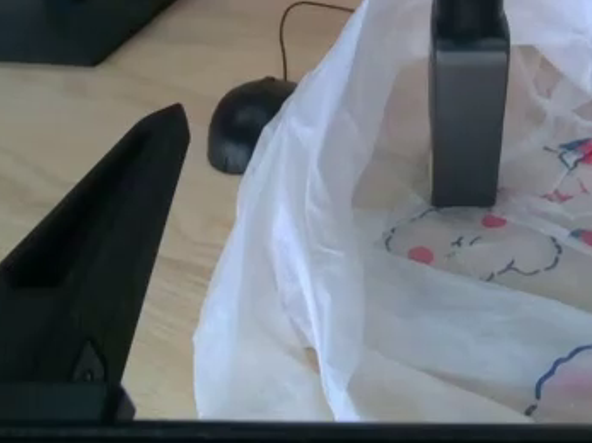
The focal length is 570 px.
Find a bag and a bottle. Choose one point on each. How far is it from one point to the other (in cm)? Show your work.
Bag: at (398, 310), depth ≈ 24.9 cm
Bottle: at (470, 33), depth ≈ 25.6 cm
Gap across the image ≈ 12.7 cm
Depth gap = 25.6 − 24.9 = 0.7 cm
Total distance = √(gap across the image² + depth gap²) = √(12.7² + 0.7²) = 12.7 cm
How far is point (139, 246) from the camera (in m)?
0.095
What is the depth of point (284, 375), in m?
0.208
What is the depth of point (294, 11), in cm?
53.9
